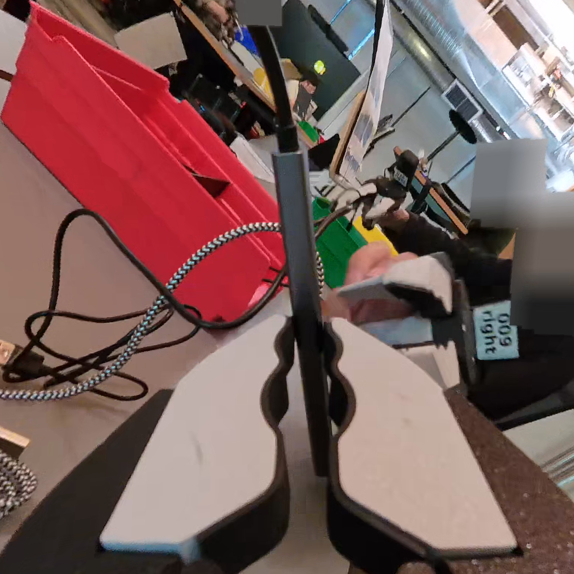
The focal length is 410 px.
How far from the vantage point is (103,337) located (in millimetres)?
307

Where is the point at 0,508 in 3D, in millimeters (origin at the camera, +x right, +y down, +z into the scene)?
(-125, 99, 174)

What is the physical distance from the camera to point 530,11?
165.60 inches

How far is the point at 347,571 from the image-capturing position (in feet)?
0.973

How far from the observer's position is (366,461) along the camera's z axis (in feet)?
0.233

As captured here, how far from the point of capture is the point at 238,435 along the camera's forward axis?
0.078 metres

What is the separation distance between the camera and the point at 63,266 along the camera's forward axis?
0.336 metres

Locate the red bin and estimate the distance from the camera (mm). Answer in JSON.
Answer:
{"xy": [140, 152], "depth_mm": 385}

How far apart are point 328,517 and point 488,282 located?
0.938 m

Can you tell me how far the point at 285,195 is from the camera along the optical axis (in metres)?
0.116

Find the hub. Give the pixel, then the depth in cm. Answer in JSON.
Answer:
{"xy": [301, 290], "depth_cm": 12.5}

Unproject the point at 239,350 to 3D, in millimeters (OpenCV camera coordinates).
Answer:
(-12, 18, 107)

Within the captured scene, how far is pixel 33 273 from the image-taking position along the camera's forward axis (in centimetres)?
30.5
